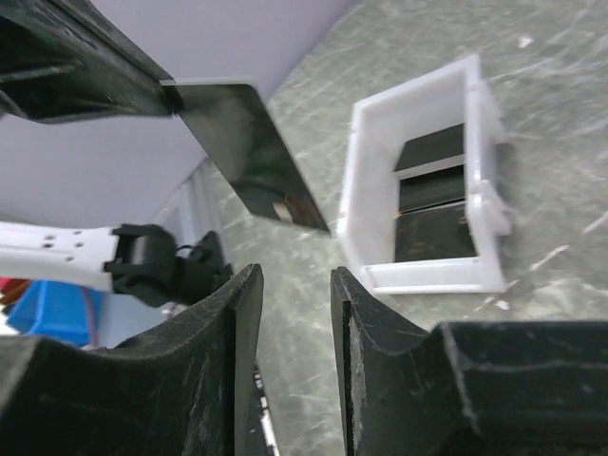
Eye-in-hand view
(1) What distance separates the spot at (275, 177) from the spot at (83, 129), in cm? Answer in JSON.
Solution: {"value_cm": 59.8}
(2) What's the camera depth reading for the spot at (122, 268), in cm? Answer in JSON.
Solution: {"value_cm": 41.7}
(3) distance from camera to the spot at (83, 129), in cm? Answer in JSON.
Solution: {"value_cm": 61.7}
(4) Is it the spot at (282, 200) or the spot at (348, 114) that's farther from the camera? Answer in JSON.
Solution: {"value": "spot at (348, 114)"}
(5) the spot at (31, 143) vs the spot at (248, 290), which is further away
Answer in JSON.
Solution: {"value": "spot at (31, 143)"}
